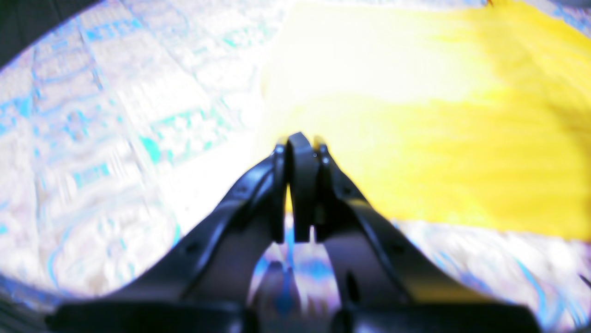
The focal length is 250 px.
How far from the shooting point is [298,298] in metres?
0.157

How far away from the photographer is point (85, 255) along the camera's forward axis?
17.6 cm

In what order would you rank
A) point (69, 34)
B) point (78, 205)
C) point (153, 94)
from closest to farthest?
point (78, 205) → point (153, 94) → point (69, 34)

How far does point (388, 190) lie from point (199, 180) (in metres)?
0.164

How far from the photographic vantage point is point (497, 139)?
0.830ft

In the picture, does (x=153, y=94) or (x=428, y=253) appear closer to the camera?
(x=428, y=253)

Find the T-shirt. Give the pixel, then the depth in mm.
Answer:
(439, 138), 255 mm

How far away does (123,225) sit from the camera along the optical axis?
192 millimetres

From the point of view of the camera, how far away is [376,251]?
6.4cm

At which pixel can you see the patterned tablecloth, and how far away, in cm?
(116,138), 25.8 cm

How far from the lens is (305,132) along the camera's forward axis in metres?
0.262

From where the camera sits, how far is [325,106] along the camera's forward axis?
0.293 m

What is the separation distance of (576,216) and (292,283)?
22.8 cm

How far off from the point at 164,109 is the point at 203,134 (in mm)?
73

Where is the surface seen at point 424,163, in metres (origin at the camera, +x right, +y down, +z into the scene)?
(0.115, -0.005, 0.231)

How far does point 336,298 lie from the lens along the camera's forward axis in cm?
15.6

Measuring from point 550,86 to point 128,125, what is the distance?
0.516m

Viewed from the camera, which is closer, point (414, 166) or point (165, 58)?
point (414, 166)

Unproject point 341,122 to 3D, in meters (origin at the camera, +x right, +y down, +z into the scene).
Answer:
(0.045, -0.050, 0.273)
